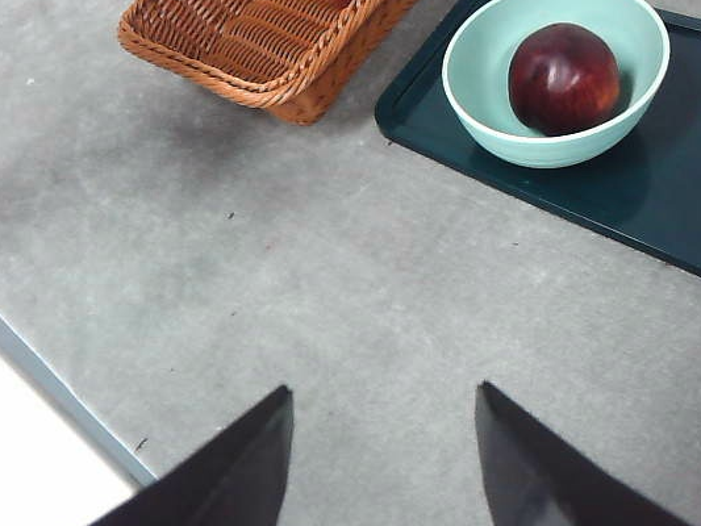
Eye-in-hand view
The camera sees the plum seen at column 564, row 79 at a depth of 31.4 centimetres.
The camera sees the pale green bowl seen at column 482, row 92 at a depth of 36.3 centimetres.
The camera sees point column 672, row 154 at a depth of 33.3 centimetres.
The camera sees point column 534, row 59 at a depth of 32.3 centimetres.
The camera sees point column 36, row 175 at a depth of 50.5 centimetres.
